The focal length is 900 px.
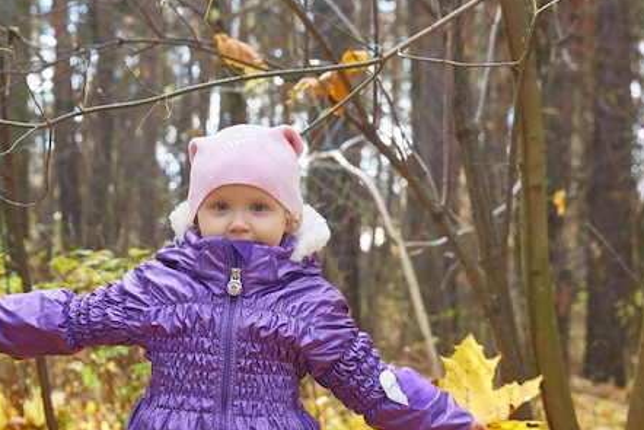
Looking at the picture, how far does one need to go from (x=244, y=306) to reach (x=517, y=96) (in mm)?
1313

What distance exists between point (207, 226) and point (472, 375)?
82 cm

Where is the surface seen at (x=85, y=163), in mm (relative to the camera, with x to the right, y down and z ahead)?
(-2963, -639, 11180)

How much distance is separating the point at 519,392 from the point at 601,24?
918cm

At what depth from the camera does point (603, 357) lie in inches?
430

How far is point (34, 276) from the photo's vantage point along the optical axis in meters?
4.76

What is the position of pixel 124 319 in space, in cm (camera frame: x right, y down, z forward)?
(-46, 24, 207)

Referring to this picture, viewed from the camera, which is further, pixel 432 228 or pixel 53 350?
pixel 432 228

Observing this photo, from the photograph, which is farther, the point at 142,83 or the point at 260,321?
the point at 142,83

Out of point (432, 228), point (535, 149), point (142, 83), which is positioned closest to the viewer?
point (142, 83)

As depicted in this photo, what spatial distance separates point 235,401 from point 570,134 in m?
9.84

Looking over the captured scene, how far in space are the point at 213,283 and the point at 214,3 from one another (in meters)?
5.19

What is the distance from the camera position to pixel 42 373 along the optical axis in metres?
3.26

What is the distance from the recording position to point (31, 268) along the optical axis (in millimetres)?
4736

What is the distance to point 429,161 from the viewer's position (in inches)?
354

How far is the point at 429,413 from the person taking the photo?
2.07 meters

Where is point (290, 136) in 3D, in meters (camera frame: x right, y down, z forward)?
(-0.08, -0.20, 2.29)

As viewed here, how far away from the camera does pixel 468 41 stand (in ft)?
20.7

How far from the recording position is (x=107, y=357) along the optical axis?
418cm

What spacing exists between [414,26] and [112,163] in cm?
415

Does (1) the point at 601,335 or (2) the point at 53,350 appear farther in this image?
(1) the point at 601,335

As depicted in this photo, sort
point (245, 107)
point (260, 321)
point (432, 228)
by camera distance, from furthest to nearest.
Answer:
point (432, 228), point (245, 107), point (260, 321)

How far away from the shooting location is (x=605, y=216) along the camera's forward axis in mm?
10270
